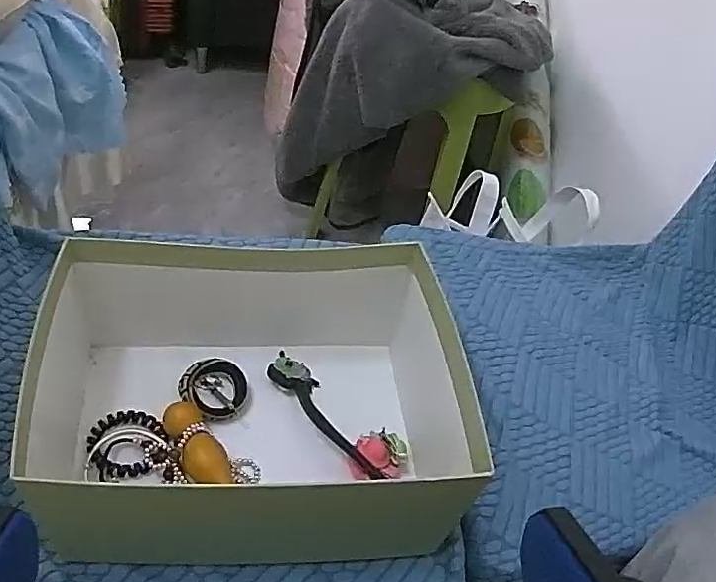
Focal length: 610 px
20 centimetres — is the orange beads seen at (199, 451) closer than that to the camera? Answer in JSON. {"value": false}
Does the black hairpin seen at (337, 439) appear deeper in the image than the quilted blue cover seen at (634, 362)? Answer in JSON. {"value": false}
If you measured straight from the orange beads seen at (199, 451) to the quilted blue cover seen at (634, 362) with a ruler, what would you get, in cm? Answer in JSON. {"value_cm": 43.3}
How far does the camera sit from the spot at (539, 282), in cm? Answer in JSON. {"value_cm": 61.7}
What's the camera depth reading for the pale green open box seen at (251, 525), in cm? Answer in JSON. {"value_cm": 29.7}
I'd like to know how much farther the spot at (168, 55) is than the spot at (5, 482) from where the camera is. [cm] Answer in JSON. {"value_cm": 136.1}
